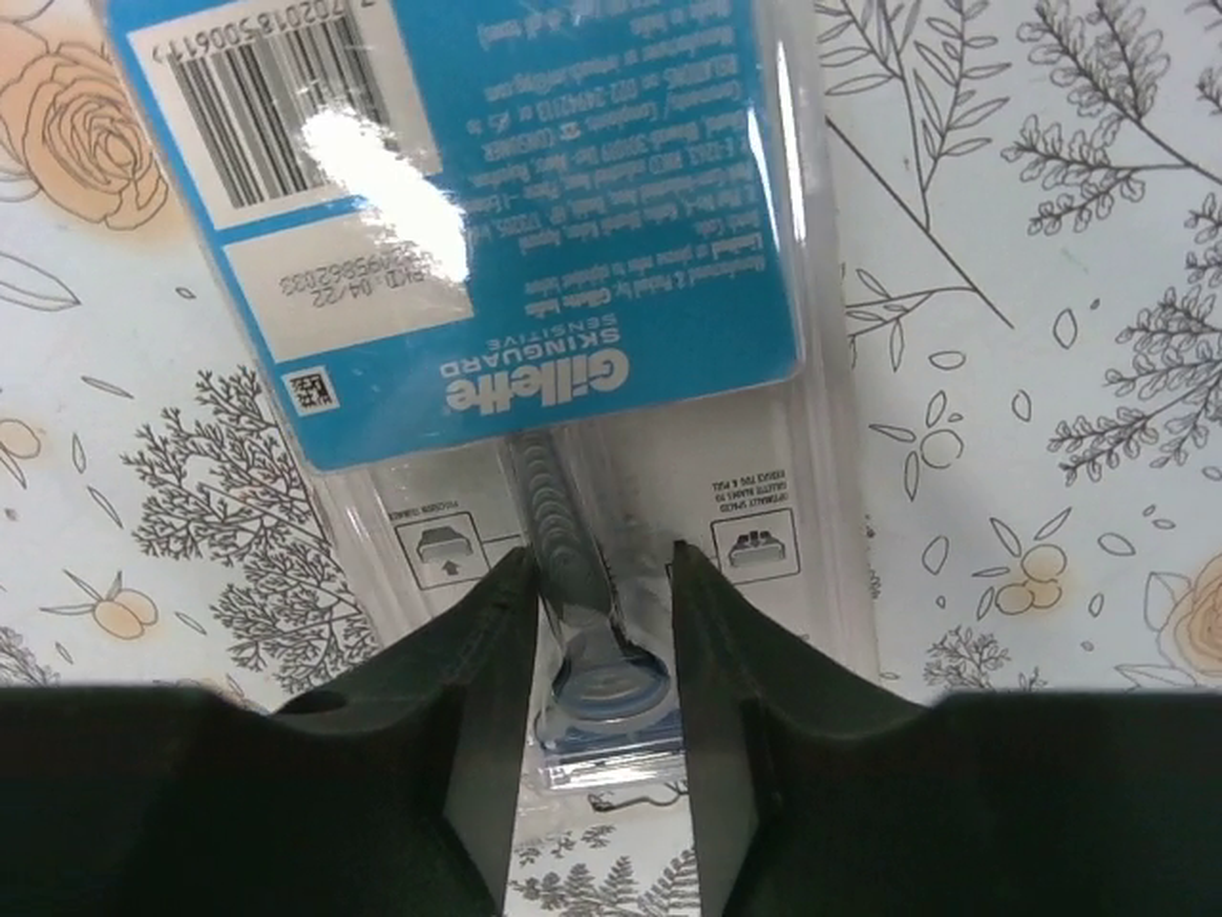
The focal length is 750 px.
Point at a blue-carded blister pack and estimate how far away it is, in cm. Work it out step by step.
Position in the image: (485, 224)
Endpoints: (205, 239), (765, 149)
Size in pixels = sqrt((765 - 205)**2 + (239 - 149)**2) = 567 px
Actual size ~ 8.4 cm
Depth = focal length * actual size / size in pixels = 750 * 8.4 / 567 = 11.1 cm
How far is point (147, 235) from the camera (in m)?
0.125
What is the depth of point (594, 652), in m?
0.158
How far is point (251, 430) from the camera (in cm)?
14.1
